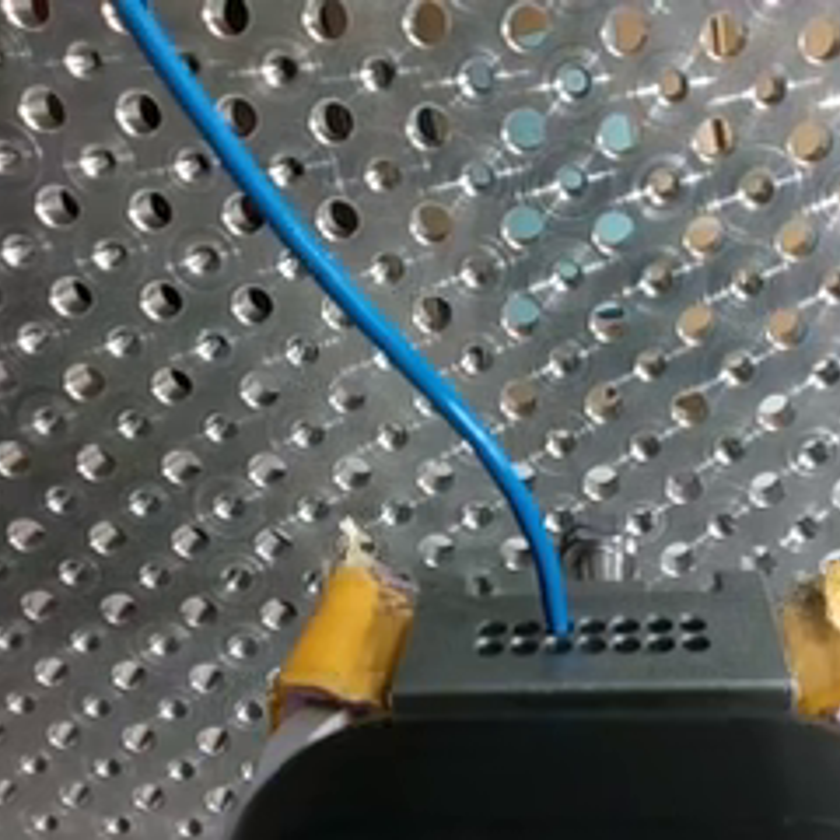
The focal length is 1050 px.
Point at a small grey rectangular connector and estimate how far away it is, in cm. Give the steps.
Position in the image: (663, 649)
Edges: (407, 645), (778, 642)
Apparent size = √((778 − 407)² + (645 − 642)²) = 371 px
True size ≈ 4.3 cm
Distance = focal length × true size / apparent size = 1050 × 4.3 / 371 = 12.2 cm
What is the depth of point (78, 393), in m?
0.248
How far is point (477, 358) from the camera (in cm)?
24.5
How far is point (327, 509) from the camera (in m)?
0.259
